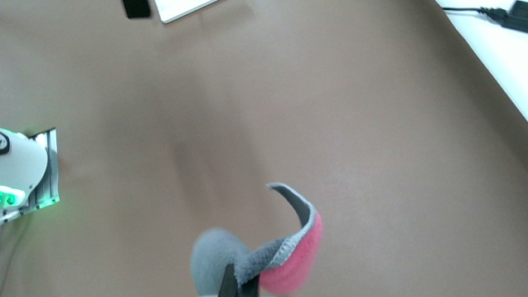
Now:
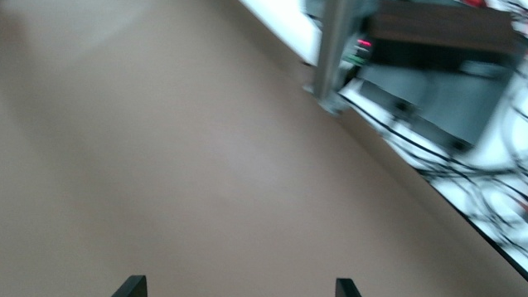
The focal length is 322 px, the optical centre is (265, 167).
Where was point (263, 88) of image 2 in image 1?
[511, 201]
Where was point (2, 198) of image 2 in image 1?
[195, 222]
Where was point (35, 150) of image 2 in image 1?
[237, 184]
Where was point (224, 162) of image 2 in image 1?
[445, 275]
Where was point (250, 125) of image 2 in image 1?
[487, 242]
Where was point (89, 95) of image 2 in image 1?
[304, 144]
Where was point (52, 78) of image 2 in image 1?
[270, 113]
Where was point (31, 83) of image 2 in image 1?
[248, 112]
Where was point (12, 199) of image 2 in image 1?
[204, 227]
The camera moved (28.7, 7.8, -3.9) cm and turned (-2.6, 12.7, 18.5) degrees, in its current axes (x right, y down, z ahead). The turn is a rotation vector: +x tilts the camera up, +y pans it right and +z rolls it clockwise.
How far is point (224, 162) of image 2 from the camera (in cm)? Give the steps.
Same point in image 1: (445, 275)
Lens distortion: small
With the camera's turn undone = (445, 275) rotated by (2.6, -12.7, -18.5) degrees = (379, 205)
Shift in x = 379 − 224 = 155 px
Pixels from centre = 379 − 265 = 114 px
Depth = (focal length × move right − pixels from centre × move ahead) / shift = (322 × 28.7 − 114 × (-3.9)) / 155 = (9241.4 − (-444.6)) / 155 = 9686 / 155 = 62.5 cm
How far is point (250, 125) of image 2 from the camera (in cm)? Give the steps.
Same point in image 1: (487, 242)
Lens distortion: small
With the camera's turn undone = (487, 242) rotated by (2.6, -12.7, -18.5) degrees = (403, 165)
Shift in x = 403 − 250 = 153 px
Pixels from centre = 403 − 265 = 138 px
Depth = (focal length × move right − pixels from centre × move ahead) / shift = (322 × 28.7 − 138 × (-3.9)) / 153 = (9241.4 − (-538.2)) / 153 = 9779.6 / 153 = 63.9 cm
